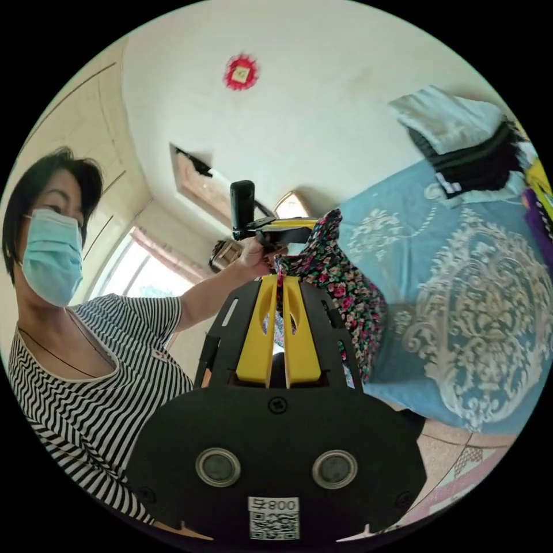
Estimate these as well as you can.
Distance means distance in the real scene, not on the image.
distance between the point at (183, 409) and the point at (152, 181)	3.6 m.
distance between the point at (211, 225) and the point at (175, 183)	0.9 m.
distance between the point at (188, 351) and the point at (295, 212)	3.3 m.
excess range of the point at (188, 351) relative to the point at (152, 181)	0.8 m.
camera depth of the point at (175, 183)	1.9 m.
